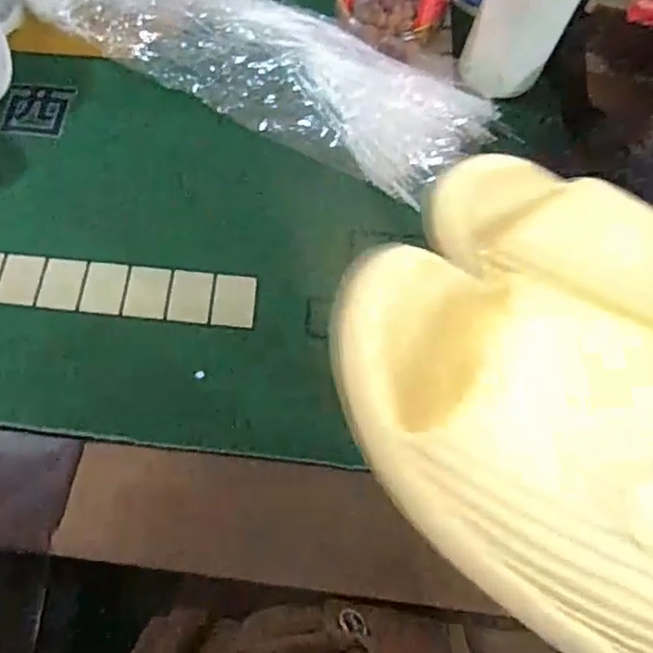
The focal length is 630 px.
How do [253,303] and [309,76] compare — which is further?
[309,76]

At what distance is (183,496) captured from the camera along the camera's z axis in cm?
39.6

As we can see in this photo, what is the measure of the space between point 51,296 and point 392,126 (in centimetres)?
28.2

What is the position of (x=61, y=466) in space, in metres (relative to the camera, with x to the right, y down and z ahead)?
(-0.166, 0.086, 0.382)

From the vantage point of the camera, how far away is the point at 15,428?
386 mm

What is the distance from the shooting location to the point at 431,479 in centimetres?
20.3

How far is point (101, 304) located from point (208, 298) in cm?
7.6

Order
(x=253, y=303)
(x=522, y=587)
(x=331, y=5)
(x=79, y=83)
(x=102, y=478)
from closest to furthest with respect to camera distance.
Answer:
(x=522, y=587) < (x=102, y=478) < (x=253, y=303) < (x=79, y=83) < (x=331, y=5)

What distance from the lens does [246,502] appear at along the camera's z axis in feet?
1.32

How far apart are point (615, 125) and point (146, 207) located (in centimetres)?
38.6

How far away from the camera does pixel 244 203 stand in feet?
1.55

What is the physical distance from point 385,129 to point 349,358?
12.04 inches

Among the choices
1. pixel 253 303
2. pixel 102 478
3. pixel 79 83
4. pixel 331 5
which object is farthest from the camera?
pixel 331 5

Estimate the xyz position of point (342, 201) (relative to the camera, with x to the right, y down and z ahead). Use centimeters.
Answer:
(0.9, -9.4, 47.0)

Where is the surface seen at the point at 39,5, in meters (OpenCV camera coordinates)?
(-0.248, -0.279, 0.492)

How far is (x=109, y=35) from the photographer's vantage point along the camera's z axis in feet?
1.64

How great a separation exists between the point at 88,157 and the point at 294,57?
18.9 cm

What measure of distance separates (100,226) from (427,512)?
0.34 metres

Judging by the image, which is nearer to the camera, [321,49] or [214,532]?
[214,532]

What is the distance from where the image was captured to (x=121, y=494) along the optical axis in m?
0.39

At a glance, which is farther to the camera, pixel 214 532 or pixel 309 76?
pixel 309 76

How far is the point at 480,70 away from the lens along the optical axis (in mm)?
514

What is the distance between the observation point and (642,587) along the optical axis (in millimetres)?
197
